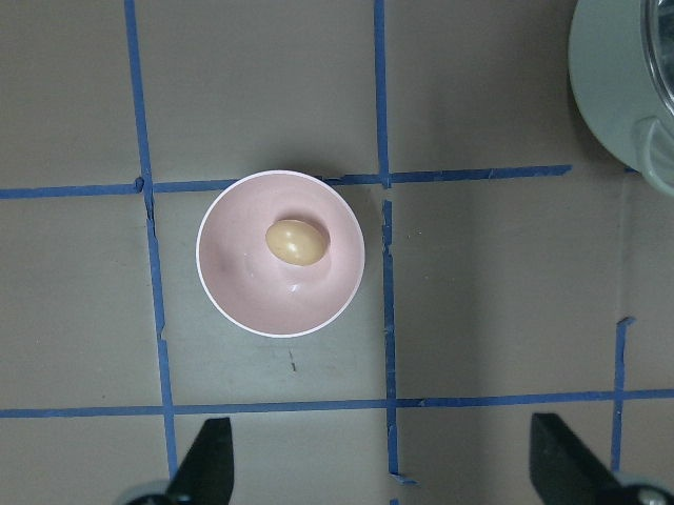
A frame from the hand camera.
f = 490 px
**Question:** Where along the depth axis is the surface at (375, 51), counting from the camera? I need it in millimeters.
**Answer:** Roughly 459 mm.

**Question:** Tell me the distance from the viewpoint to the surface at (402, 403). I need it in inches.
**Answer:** Maybe 20.1 in.

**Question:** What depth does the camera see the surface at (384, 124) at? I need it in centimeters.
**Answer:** That's 47.0 cm.

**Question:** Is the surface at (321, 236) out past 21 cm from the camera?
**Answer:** Yes.

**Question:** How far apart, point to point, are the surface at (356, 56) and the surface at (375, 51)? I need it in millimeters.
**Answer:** Around 18 mm, point to point.

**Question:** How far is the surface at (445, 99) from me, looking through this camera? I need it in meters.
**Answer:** About 0.468 m.

